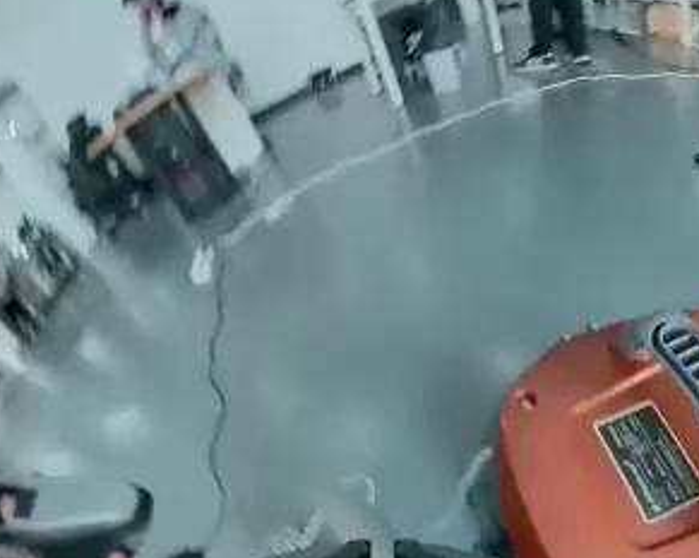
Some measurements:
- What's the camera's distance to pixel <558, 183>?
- About 1.09 meters
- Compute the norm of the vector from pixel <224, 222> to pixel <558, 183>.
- About 1.70 meters
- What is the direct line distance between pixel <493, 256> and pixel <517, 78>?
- About 1.77 meters
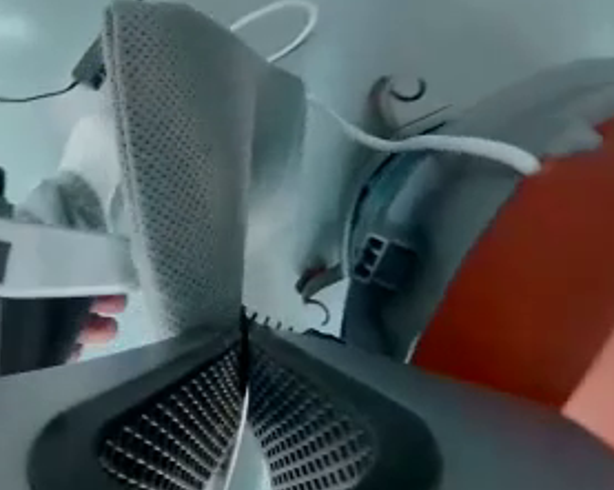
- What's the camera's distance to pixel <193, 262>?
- About 0.10 meters
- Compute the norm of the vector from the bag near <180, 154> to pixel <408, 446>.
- About 0.09 meters
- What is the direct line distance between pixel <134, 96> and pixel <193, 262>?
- About 0.05 meters
